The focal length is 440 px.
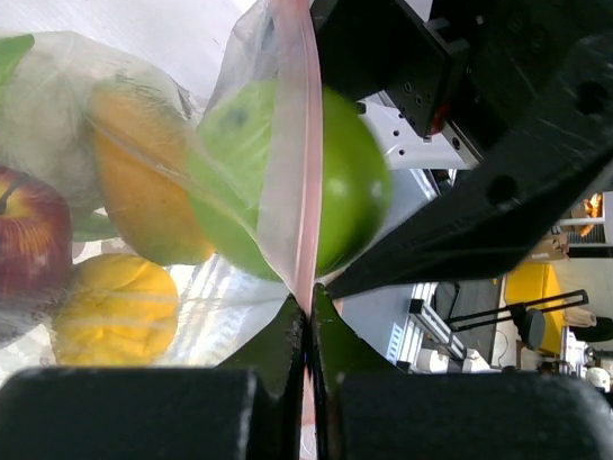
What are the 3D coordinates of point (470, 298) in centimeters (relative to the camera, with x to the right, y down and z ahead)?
(136.2, 57.0, 360.7)

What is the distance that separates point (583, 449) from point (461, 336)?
353.1 cm

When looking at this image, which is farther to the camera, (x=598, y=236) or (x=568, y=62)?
(x=598, y=236)

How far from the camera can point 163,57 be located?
432 millimetres

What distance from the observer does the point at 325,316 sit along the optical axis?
0.112 m

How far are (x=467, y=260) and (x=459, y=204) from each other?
27 millimetres

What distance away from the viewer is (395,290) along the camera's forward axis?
785 mm

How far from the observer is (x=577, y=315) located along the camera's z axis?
4.254 m

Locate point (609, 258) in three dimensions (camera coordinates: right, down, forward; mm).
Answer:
(2772, 258, 3948)

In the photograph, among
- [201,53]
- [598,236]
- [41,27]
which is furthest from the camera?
[598,236]

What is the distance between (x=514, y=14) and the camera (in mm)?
139

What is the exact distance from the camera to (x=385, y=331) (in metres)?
0.750

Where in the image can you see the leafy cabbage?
(5, 83)

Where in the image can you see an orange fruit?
(145, 179)

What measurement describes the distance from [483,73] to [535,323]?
289.4 centimetres

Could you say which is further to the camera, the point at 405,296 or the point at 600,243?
the point at 600,243

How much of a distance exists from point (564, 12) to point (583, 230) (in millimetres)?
4500

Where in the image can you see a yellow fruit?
[117, 308]

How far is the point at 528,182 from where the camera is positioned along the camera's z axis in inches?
4.68

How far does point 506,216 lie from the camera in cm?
12.9
